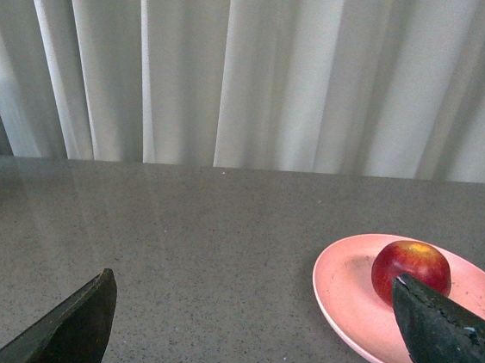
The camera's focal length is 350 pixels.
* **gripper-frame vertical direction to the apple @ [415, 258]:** Down
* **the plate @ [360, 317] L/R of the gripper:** Right
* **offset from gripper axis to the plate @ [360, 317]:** Right: 15.1 centimeters; down: 22.7 centimeters
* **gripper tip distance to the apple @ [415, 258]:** 33.6 centimeters
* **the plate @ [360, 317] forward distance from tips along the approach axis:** 19.6 centimeters
